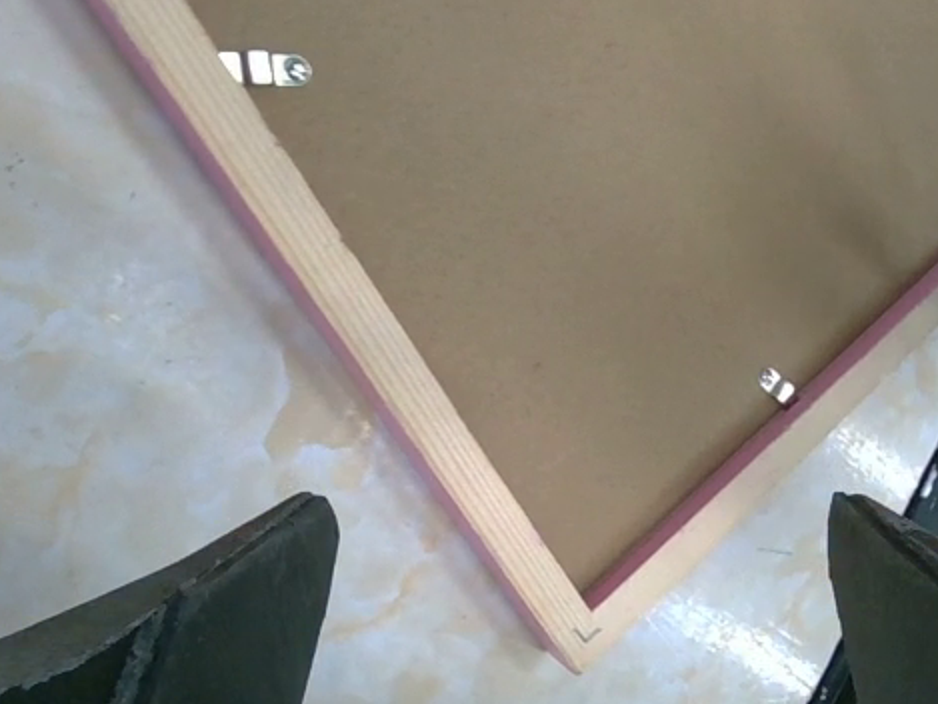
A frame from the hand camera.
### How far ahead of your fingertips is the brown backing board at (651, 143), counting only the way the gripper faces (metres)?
0.168

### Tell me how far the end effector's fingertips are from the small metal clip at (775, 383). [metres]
0.188

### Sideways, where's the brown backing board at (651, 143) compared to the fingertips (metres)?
right 0.023

